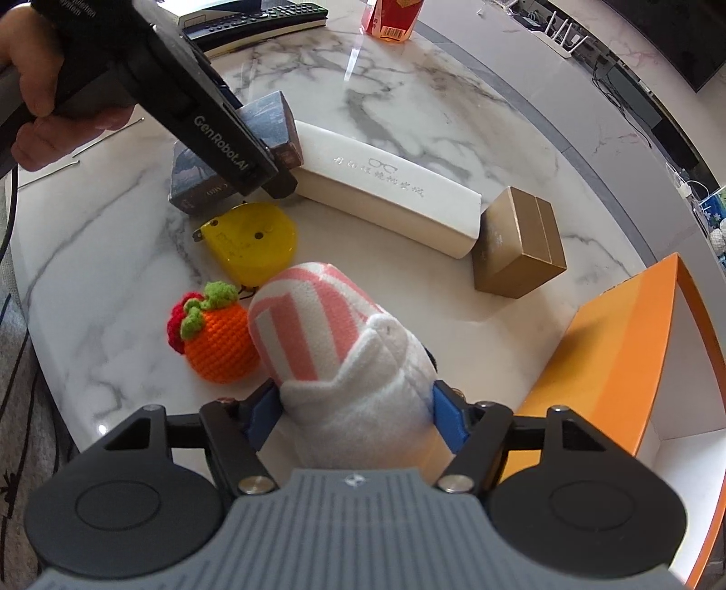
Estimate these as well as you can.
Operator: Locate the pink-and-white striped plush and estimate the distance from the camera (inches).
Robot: 318,327, 4.4 inches
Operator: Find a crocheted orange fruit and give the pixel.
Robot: 218,341
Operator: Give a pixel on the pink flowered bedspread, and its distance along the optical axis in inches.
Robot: I can't answer that: there isn't a pink flowered bedspread in the photo.
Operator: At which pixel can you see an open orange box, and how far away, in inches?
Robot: 613,363, 6.1 inches
